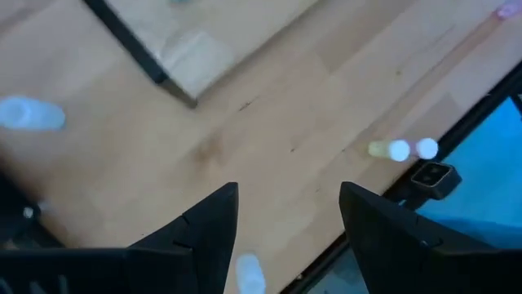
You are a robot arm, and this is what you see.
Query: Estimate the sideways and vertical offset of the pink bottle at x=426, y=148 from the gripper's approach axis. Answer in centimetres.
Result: Right 20.1 centimetres; down 6.0 centimetres.
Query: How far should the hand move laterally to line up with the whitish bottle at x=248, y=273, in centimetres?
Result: Left 2.9 centimetres.
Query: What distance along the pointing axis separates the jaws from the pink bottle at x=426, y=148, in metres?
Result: About 0.225 metres.
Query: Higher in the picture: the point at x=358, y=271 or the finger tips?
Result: The finger tips.
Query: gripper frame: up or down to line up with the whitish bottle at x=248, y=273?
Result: Down.
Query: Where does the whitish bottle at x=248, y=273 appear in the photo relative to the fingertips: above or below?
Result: Below.
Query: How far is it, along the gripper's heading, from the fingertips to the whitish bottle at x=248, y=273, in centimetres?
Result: About 15.3 centimetres.
